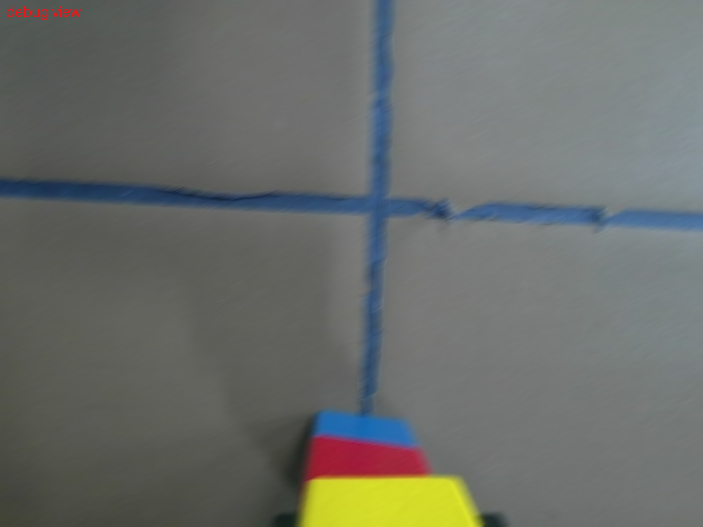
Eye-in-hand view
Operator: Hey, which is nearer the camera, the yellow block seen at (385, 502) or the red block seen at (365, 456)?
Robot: the yellow block
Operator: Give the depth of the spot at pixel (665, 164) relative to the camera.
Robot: 28.7 cm
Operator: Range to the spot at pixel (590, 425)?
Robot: 28.3 cm
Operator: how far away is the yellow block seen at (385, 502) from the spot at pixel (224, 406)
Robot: 14.3 cm
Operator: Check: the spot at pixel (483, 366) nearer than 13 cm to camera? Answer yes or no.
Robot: no
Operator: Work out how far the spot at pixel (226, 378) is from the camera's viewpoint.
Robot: 27.5 cm
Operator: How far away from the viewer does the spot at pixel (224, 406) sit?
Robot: 27.4 cm
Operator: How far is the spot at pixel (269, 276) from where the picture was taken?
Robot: 27.6 cm
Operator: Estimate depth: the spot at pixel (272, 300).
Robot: 27.6 cm
